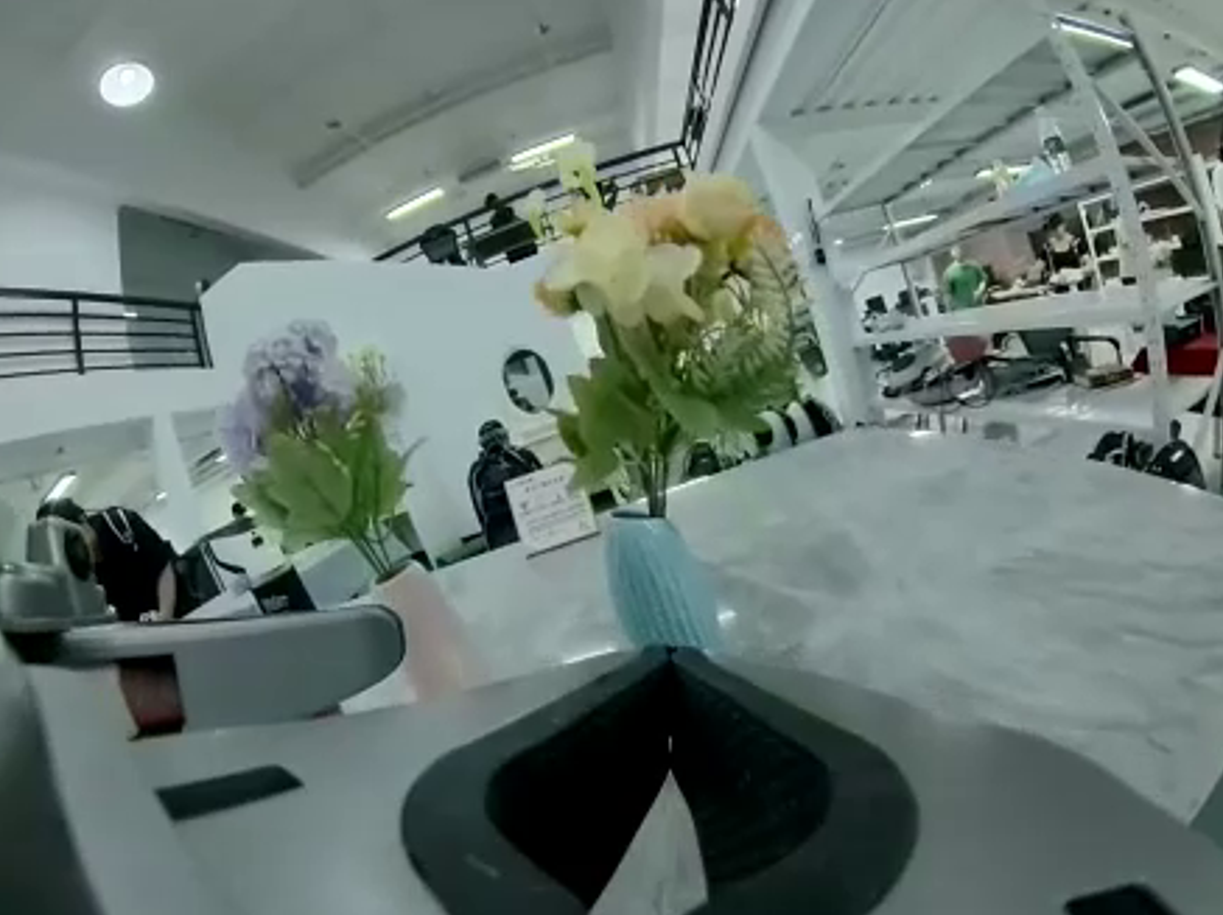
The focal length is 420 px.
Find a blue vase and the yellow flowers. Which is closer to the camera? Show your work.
Blue vase: at (667, 577), depth ~ 22.3 cm
Yellow flowers: at (653, 281), depth ~ 16.2 cm
Depths: 16.2 < 22.3
Closer to the camera: yellow flowers
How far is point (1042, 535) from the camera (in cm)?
25.2
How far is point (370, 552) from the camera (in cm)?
25.6
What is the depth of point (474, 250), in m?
4.916
